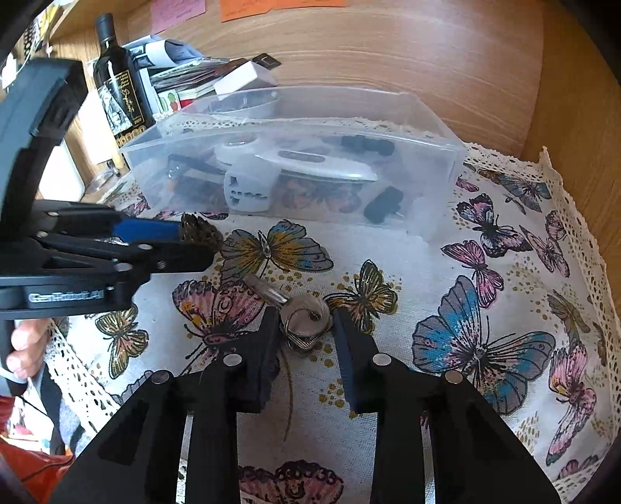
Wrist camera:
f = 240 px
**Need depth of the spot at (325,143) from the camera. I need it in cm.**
12.3cm.

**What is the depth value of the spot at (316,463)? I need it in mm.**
76mm.

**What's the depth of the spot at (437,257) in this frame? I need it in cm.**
14.6cm.

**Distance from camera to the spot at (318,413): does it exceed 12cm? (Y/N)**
N.

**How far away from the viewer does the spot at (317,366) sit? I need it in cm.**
10.8cm.

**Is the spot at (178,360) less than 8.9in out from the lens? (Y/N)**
Y.

